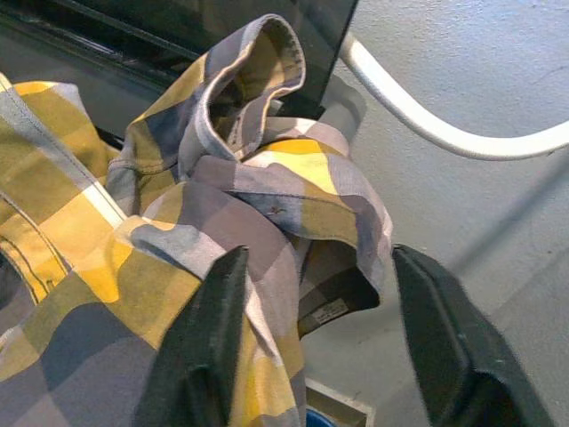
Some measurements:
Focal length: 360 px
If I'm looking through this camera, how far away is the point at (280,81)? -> 195 millimetres
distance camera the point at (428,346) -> 85 millimetres
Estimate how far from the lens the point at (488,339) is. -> 74 millimetres
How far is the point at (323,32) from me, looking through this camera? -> 232 millimetres
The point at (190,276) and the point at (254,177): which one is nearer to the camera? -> the point at (190,276)
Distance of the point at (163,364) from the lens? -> 72 millimetres
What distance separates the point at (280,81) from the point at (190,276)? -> 122 millimetres
